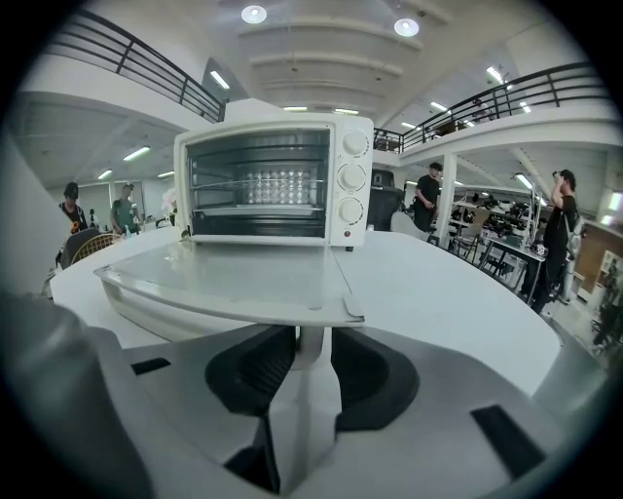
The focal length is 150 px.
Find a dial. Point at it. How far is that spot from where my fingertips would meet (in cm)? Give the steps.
Where the fingertips would meet: at (303, 318), depth ≈ 10.7 cm
Dial: at (351, 211), depth ≈ 26.9 cm
Forward = object depth - fingertip depth = 26.9 - 10.7 = 16.2 cm
Right of the fingertips ≈ 8.2 cm
Down from the fingertips ≈ -12.5 cm
Total distance = √(forward² + right² + down²) = √(16.2² + 8.2² + (-12.5)²) = 22.0 cm
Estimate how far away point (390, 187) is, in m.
1.165
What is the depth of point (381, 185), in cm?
115.5
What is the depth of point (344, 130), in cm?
21.8
